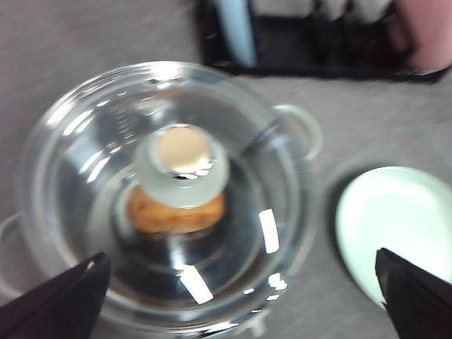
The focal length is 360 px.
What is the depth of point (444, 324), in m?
0.086
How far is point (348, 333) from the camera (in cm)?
42.1
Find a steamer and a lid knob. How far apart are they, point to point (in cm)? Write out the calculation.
Steamer: pixel (71, 180), depth ≈ 32.2 cm
Lid knob: pixel (180, 165), depth ≈ 25.4 cm
Gap across the image ≈ 11.0 cm
Depth gap = 32.2 - 25.4 = 6.8 cm
Straight-line distance = √(gap across the image² + depth gap²) = √(11.0² + 6.8²) = 12.9 cm
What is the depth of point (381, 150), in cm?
54.1
